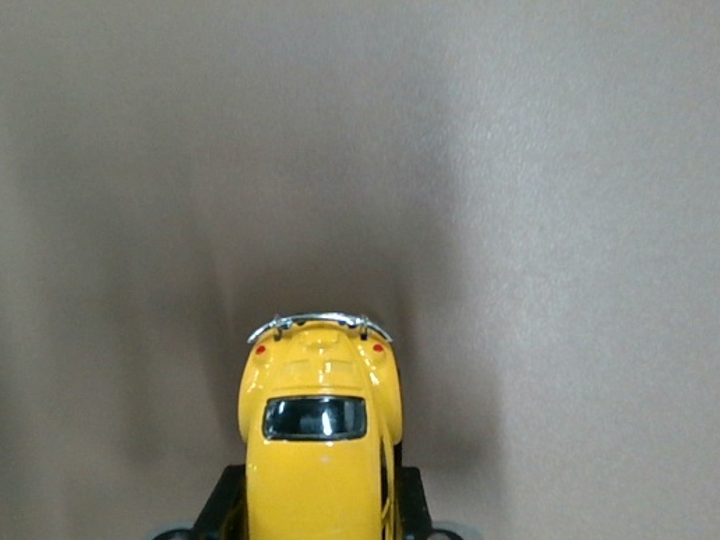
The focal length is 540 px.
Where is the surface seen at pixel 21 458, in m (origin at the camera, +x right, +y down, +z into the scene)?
(-0.109, 0.061, 0.169)

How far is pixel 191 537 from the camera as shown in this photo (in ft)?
0.379

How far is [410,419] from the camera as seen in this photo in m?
0.161

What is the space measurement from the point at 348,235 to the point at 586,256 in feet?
0.223

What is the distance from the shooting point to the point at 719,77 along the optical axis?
0.147 meters

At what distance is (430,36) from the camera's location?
5.92 inches

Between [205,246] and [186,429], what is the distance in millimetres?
57

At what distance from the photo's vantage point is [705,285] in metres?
0.152

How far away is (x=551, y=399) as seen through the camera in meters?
0.158

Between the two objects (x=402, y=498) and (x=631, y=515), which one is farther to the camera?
(x=631, y=515)

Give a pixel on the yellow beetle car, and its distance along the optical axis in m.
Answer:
[318, 465], 0.128 m

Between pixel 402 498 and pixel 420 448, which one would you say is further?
pixel 420 448

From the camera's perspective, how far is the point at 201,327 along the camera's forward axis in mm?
161

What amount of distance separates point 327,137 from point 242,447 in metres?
0.096

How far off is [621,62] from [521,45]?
27mm

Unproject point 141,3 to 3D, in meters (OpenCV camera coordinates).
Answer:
(-0.062, -0.075, 0.154)

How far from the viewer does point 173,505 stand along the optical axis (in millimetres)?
168
